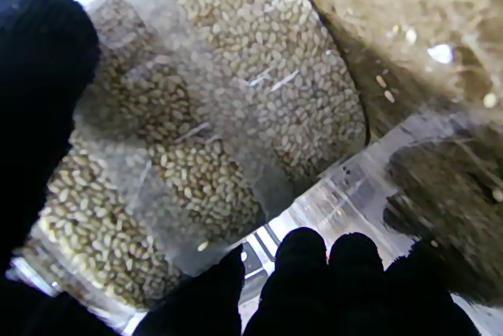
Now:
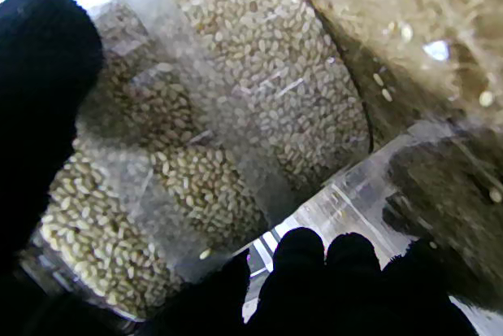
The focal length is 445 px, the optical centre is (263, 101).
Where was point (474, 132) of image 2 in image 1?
[477, 132]
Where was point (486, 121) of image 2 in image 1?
[489, 122]
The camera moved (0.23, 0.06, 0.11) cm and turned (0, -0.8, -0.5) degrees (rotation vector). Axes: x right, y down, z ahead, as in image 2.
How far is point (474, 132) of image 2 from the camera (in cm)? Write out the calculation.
In image 1: (477, 132)
Lens distortion: small
Corrected for the turn = (477, 132) rotated by (0, 0.8, 0.5) degrees = (484, 134)
Disparity in x = 484 - 474 = 10 px
Pixels from centre = 484 - 263 = 221 px
Depth = (focal length * move right - pixels from centre * move ahead) / disparity = (445 * 0.23 - 221 * 0.11) / 10 = (102.35 - 24.31) / 10 = 78.04 / 10 = 7.8 cm
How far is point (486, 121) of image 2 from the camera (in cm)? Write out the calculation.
In image 1: (489, 122)
Lens distortion: small
Corrected for the turn = (489, 122) rotated by (0, 0.8, 0.5) degrees = (497, 124)
Disparity in x = 497 - 486 = 11 px
Pixels from centre = 497 - 263 = 234 px
Depth = (focal length * move right - pixels from centre * move ahead) / disparity = (445 * 0.23 - 234 * 0.11) / 11 = (102.35 - 25.74) / 11 = 76.61 / 11 = 7.0 cm
